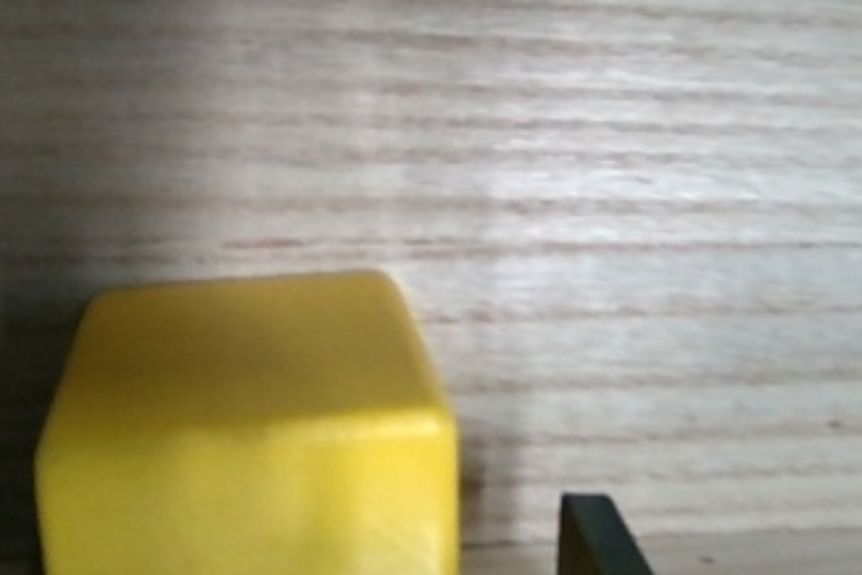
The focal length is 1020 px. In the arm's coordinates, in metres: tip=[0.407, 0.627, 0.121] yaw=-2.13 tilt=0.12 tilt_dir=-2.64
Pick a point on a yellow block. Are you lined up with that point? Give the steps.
Yellow block: at (251, 447)
Going straight down, the gripper lands at: (268, 518)
Error right in the image ≈ -0.003 m
Error up in the image ≈ 0.031 m
Image right, in the arm's axes = (cos(yaw), sin(yaw)) = (cos(-2.13), sin(-2.13)) = (-0.531, -0.848)
Image up, in the arm's axes = (-sin(yaw), cos(yaw)) = (0.848, -0.531)
Move = error right × image right + error up × image up = -0.003 × (-0.531, -0.848) + 0.031 × (0.848, -0.531) = (0.028, -0.014) m
Goal = tip + move = (0.407, 0.627) + (0.028, -0.014) = (0.435, 0.613) m
Distance to move = √(0.028² + (-0.014)²) = 0.031 m
Lined up (within 0.02 m)? 0.031 ≥ 0.02, so no
